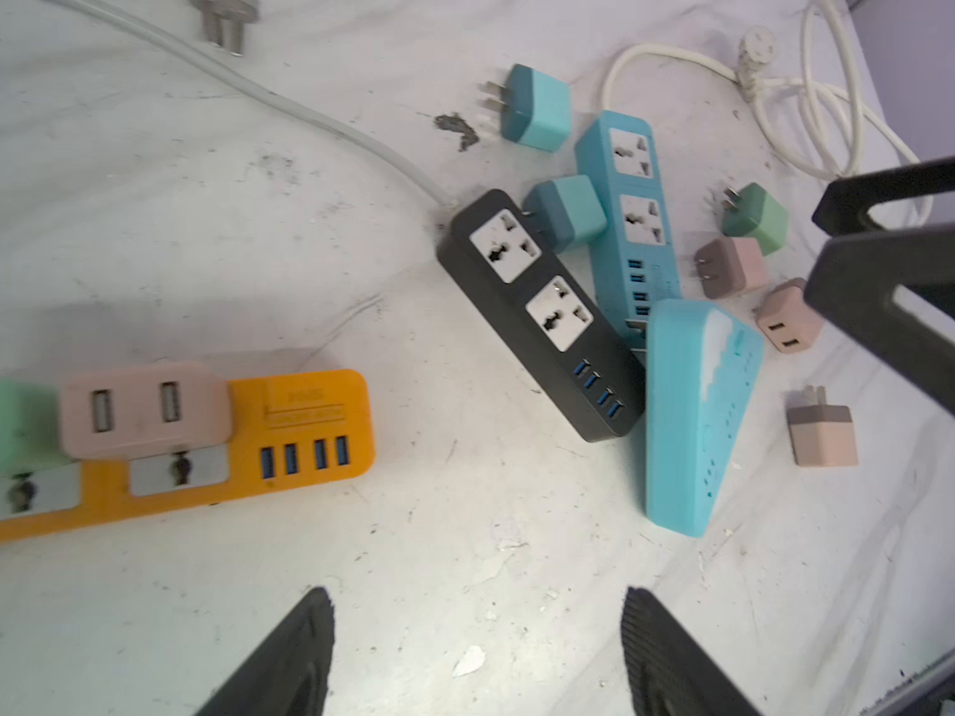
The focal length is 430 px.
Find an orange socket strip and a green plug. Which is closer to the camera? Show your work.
Orange socket strip: at (303, 410), depth ≈ 19.5 cm
Green plug: at (757, 216), depth ≈ 35.2 cm
Depths: 19.5 < 35.2
Answer: orange socket strip
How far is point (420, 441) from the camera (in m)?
0.241
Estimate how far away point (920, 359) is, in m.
0.092
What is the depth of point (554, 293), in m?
0.257
